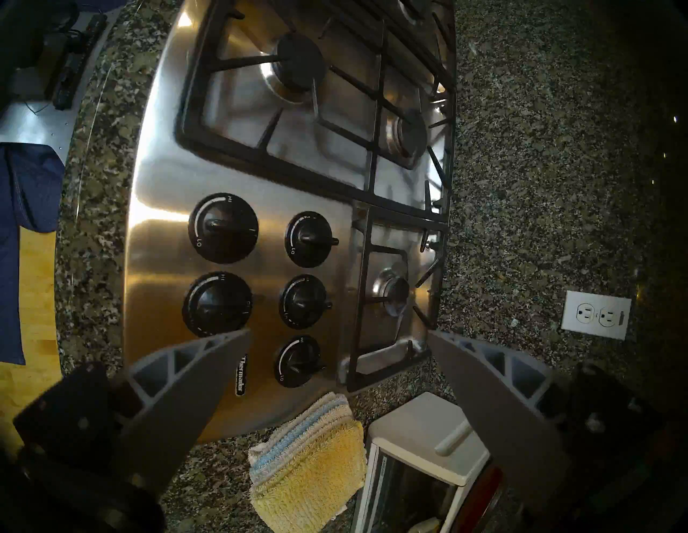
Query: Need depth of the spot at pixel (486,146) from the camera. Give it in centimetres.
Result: 51.8
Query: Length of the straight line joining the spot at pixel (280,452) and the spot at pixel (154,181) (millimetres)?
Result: 311
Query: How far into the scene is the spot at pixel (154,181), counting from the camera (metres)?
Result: 0.204
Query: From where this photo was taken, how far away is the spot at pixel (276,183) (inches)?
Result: 11.1
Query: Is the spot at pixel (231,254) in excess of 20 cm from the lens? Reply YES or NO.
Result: YES
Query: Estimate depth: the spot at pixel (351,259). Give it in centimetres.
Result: 36.4
